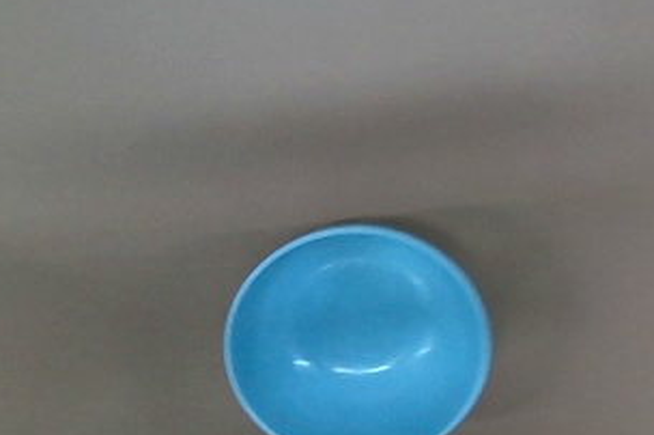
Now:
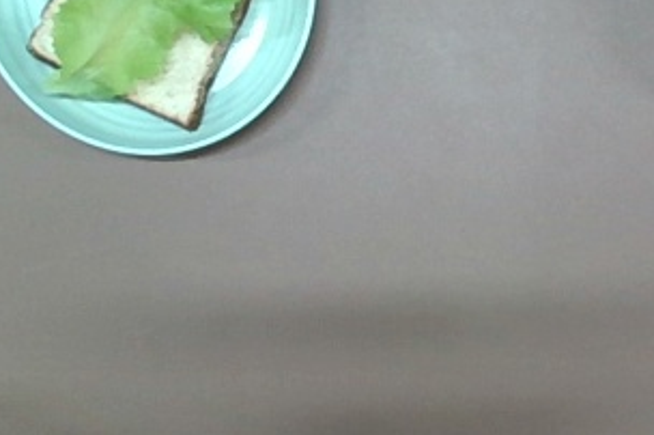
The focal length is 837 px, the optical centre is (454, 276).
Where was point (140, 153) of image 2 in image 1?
out of view
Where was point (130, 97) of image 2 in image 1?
out of view
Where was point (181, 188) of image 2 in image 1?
out of view
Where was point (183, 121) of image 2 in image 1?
out of view
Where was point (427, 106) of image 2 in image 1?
out of view
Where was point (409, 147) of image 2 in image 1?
out of view
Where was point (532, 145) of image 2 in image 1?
out of view
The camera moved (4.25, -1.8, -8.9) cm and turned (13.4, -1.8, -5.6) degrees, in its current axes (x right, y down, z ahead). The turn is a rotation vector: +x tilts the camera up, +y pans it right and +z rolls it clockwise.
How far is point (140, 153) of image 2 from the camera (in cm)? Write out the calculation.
Same point in image 1: out of view, so can't triangulate
Depth by eye ≈ 49.9 cm
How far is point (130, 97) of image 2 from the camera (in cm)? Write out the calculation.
Same point in image 1: out of view, so can't triangulate
Depth by eye ≈ 49.6 cm
